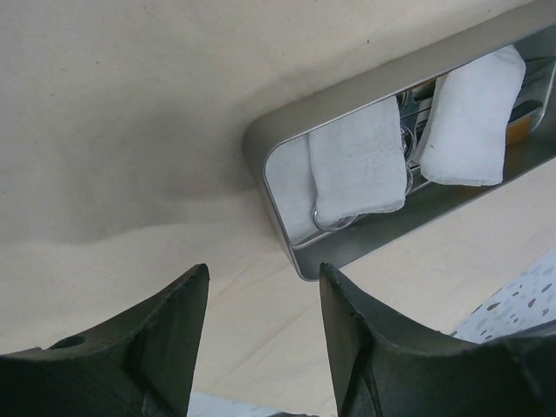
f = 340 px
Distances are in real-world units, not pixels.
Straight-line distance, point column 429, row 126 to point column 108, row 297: 19.1 centimeters.
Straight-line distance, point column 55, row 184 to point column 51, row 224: 2.0 centimeters.
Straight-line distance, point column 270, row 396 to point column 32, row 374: 29.5 centimeters.
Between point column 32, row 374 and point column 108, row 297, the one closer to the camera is point column 32, row 374.
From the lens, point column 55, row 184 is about 14.0 centimeters away.
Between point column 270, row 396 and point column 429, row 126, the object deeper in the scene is point column 270, row 396.
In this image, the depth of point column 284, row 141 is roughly 13.5 centimeters.
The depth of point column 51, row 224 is 14.8 centimeters.
